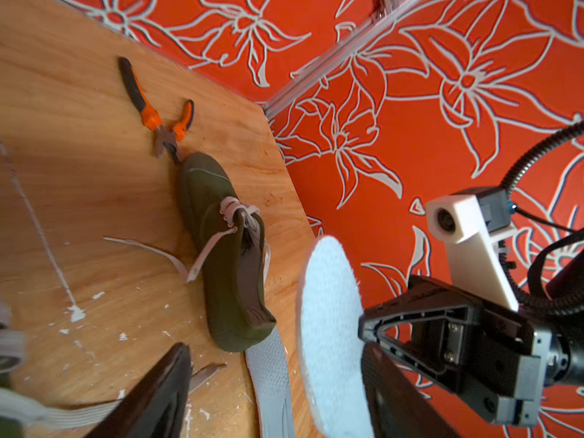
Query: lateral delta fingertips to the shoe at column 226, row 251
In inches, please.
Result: 2.2 inches left
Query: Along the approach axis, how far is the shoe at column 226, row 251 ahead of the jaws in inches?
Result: ~6.8 inches
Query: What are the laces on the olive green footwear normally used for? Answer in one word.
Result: Fastening
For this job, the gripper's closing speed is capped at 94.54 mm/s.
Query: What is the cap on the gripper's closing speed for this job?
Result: The gripper's closing speed is capped at 94.54 mm/s.
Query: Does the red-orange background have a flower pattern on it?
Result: Yes, the red-orange background has a flower pattern on it.
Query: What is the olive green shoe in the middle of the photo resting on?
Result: On a wooden surface
